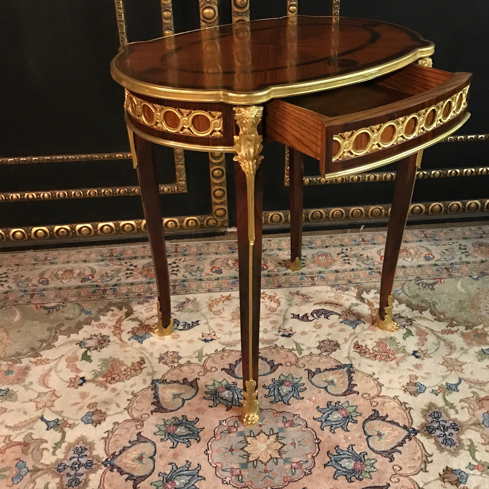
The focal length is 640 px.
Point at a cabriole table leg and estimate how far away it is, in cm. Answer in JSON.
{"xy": [248, 249], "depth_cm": 116.9}
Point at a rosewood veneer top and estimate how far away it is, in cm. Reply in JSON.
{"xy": [265, 59], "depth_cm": 121.4}
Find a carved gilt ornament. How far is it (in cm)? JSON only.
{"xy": [174, 118], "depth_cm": 111.9}
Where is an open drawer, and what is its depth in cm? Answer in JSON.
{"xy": [372, 119], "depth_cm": 101.9}
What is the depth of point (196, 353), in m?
1.491
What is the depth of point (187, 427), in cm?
130.5
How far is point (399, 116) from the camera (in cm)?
105.5
